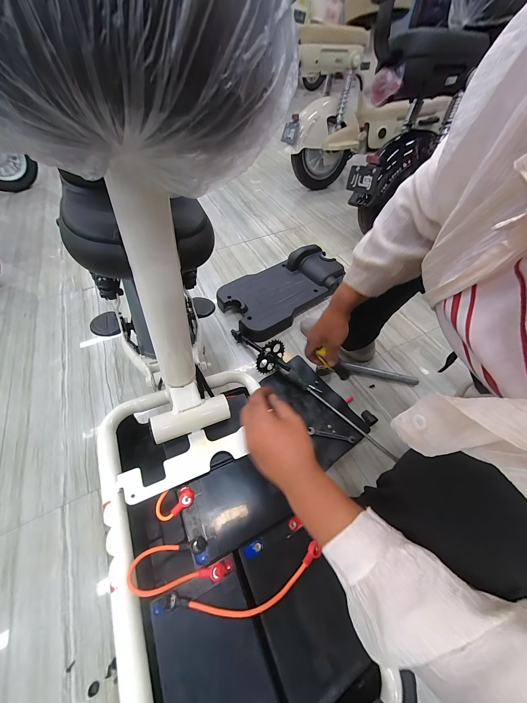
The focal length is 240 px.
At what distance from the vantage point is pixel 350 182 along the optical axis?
100.5 centimetres

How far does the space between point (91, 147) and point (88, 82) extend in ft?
0.094

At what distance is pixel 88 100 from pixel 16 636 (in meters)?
0.815

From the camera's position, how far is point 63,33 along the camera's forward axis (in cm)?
8.1

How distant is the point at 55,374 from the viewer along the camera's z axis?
77.4 cm

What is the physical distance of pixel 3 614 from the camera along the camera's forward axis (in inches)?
18.46

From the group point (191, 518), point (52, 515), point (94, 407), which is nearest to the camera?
point (191, 518)

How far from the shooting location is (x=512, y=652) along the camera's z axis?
15.3 cm

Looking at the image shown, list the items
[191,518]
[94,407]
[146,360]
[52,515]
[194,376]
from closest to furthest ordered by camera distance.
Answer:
1. [191,518]
2. [194,376]
3. [146,360]
4. [52,515]
5. [94,407]

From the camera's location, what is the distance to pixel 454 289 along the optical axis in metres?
0.241

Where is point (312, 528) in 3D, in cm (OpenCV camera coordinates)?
(5.0, 18.1, 24.8)

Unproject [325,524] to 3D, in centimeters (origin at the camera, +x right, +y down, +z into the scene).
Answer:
(6.1, 17.1, 24.1)

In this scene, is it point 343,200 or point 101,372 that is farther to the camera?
point 343,200

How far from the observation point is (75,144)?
11.0cm

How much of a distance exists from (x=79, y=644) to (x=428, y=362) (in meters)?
1.026

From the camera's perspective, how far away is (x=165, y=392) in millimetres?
418

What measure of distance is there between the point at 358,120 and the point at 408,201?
1.622 meters

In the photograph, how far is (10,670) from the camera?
428 millimetres

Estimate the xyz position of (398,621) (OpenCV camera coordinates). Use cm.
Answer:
(10.3, 20.6, 18.6)

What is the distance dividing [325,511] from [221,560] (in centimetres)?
15.4

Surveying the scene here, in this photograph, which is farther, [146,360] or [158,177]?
[146,360]

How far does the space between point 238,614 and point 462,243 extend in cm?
44.9

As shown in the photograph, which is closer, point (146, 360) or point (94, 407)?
point (146, 360)
